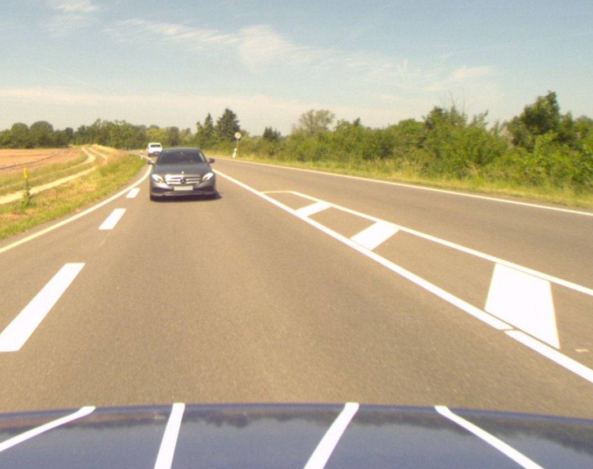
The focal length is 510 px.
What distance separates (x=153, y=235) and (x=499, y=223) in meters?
6.55

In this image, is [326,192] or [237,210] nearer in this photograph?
[237,210]

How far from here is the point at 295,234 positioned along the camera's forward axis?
959 cm

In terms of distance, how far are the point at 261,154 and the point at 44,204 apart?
119 ft

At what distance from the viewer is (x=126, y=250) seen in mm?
7983

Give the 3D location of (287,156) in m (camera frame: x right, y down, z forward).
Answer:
(-1.17, -6.63, 44.46)

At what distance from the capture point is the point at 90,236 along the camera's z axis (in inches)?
363

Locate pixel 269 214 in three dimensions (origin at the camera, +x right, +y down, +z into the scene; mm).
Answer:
(-739, -456, 11973)

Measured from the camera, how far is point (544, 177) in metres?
18.8

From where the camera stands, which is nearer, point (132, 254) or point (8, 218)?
point (132, 254)

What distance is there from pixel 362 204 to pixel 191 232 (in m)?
5.48

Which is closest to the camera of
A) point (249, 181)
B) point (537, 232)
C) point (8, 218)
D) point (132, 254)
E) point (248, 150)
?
point (132, 254)

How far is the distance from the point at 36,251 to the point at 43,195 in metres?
10.9

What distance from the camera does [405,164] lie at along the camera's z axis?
2732 cm

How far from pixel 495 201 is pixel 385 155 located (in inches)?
674

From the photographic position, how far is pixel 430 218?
11559mm

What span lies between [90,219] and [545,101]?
2996 cm

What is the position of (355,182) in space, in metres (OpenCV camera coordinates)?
(2.07, -2.13, 21.22)

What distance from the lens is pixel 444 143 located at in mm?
25403

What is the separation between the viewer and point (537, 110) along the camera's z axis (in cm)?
3243

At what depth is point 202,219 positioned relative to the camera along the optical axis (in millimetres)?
11371

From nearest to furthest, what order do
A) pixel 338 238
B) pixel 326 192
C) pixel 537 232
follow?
pixel 338 238 < pixel 537 232 < pixel 326 192

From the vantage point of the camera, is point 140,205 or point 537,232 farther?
point 140,205
